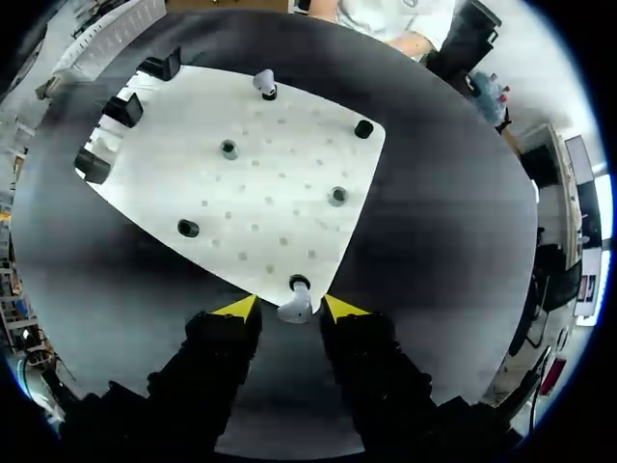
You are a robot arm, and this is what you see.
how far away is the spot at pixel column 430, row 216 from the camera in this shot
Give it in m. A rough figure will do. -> 0.15 m
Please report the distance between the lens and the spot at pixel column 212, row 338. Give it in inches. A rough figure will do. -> 3 in
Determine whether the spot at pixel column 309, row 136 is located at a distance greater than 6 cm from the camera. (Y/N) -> Y
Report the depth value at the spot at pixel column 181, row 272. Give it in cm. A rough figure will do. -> 13 cm
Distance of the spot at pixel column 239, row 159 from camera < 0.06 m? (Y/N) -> N
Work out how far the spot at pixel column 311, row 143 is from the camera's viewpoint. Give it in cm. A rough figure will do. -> 14 cm
